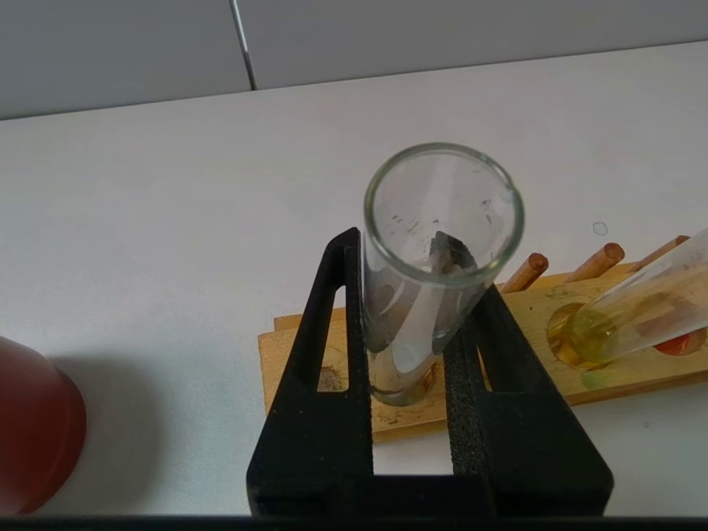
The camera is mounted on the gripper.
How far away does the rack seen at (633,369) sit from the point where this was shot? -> approx. 14.8 centimeters
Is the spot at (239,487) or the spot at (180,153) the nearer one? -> the spot at (239,487)
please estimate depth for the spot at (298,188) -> approx. 27.7 centimeters
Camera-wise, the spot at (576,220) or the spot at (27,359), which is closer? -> the spot at (27,359)
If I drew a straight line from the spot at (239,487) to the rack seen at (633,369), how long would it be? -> approx. 16.8 centimeters
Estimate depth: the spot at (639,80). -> approx. 31.3 centimeters
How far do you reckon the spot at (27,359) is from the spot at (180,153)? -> approx. 14.7 centimeters
